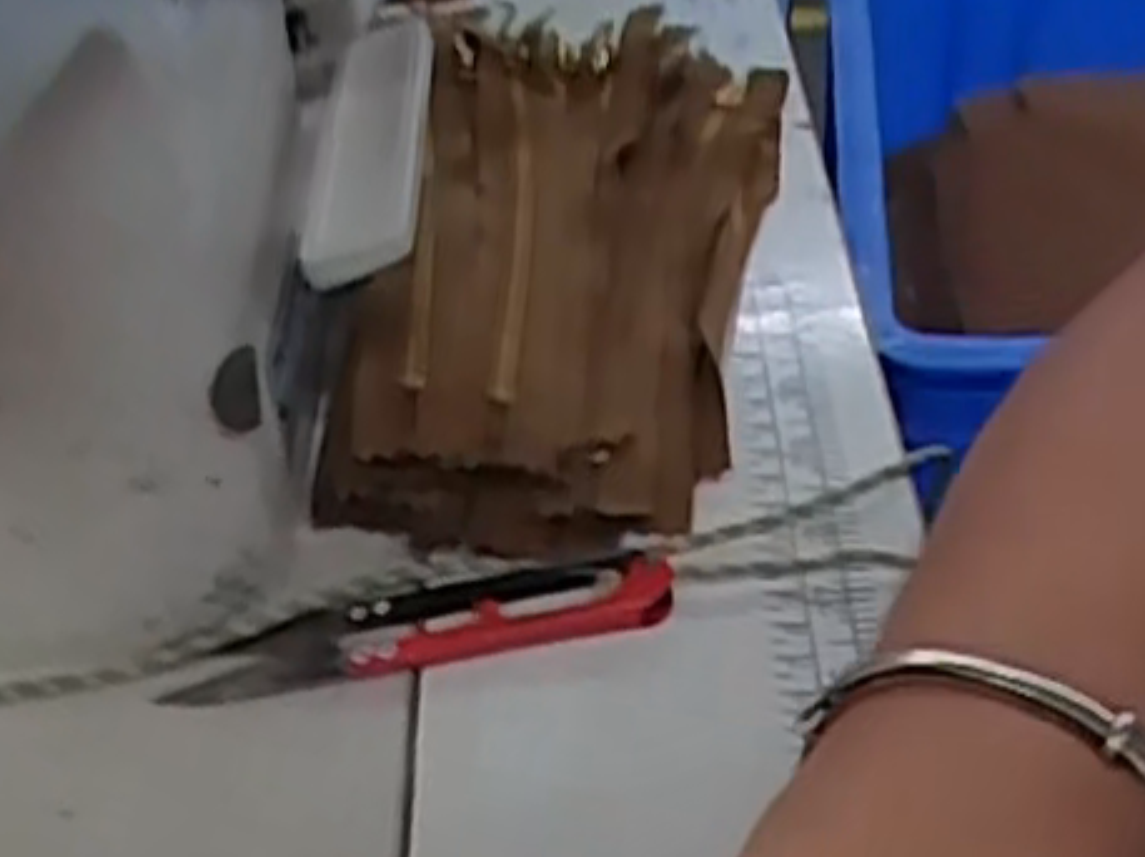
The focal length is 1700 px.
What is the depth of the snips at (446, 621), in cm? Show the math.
Endpoints: (158, 696), (673, 601)
Actual size ≈ 11.0 cm
Apparent size = √((673 − 158)² + (696 − 601)²) = 524 px
Distance from the camera = focal length × actual size ÷ apparent size = 1700 × 11.0 ÷ 524 = 35.7 cm
